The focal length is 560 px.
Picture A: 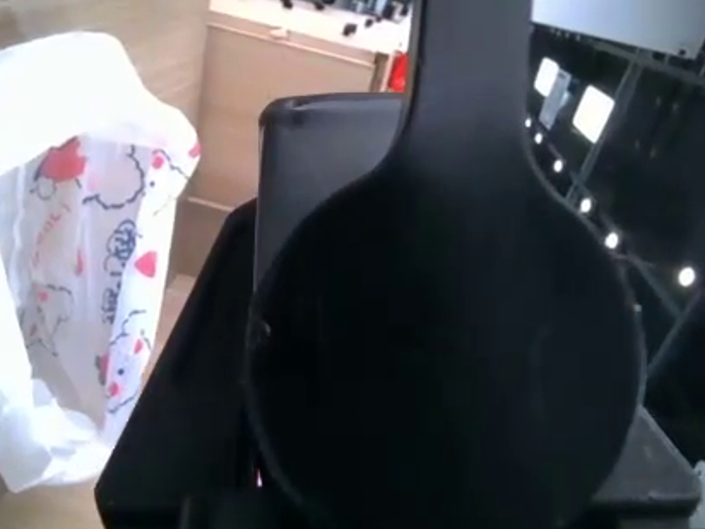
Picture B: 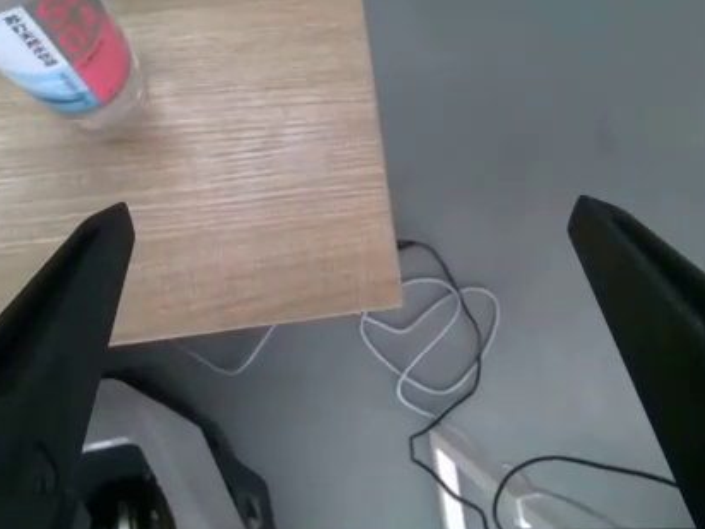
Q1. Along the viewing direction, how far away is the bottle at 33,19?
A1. 7.0 inches from the camera.

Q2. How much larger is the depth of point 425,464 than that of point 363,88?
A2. My estimate is 30.1 inches.

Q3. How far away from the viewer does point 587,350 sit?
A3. Maybe 47.4 inches.

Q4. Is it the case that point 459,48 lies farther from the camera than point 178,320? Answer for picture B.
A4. yes

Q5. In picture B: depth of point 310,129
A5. It's 13.4 inches away.

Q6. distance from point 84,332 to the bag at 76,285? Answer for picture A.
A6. Around 1.8 inches, point to point.

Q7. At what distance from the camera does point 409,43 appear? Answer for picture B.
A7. Close to 45.5 inches.

